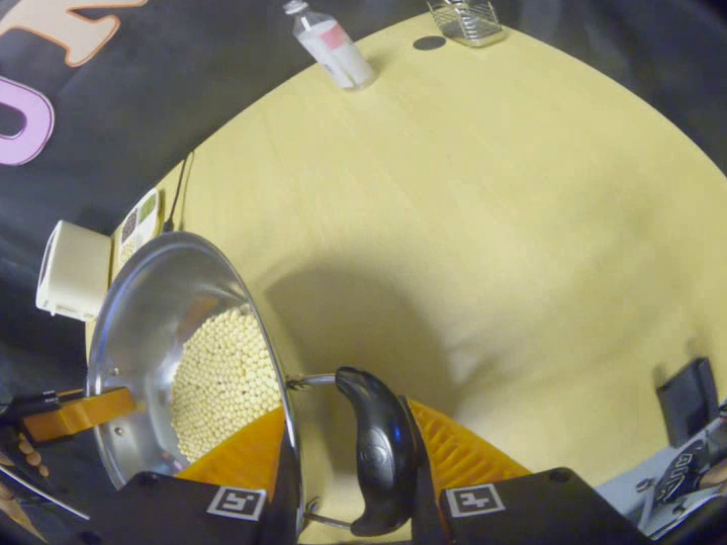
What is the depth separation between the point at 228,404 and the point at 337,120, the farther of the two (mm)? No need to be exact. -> 200 mm
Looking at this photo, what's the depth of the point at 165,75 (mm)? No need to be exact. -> 384 mm
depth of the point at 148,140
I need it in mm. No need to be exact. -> 496 mm
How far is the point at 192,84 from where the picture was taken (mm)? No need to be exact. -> 432 mm
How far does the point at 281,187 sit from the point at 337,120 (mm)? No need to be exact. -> 136 mm
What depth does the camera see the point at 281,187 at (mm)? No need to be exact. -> 413 mm
